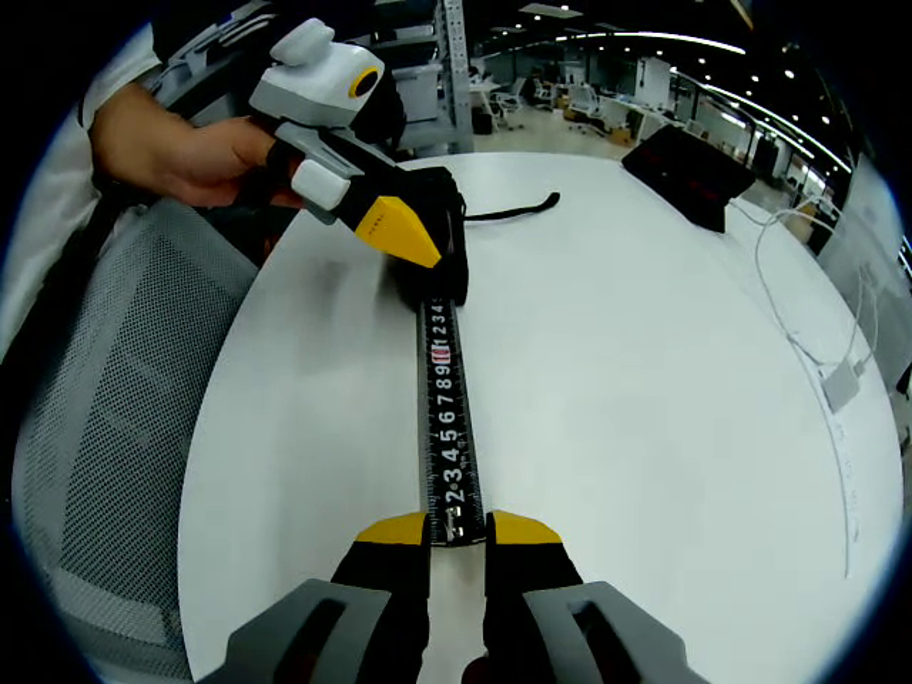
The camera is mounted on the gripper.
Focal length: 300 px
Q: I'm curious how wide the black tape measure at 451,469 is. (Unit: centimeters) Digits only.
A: 2.2
